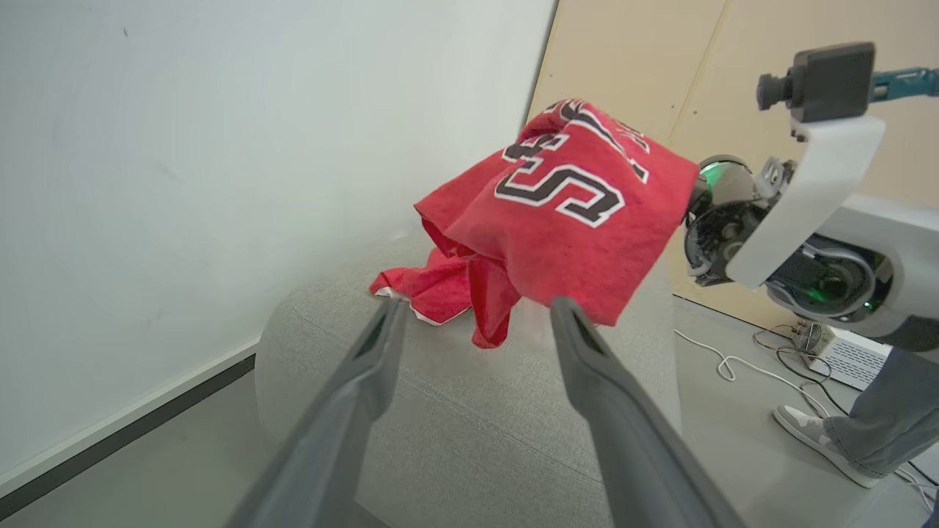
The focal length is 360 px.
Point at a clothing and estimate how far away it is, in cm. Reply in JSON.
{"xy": [559, 215], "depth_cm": 16.0}
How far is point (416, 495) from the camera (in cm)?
40.4
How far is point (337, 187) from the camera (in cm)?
77.2
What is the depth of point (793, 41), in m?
1.100
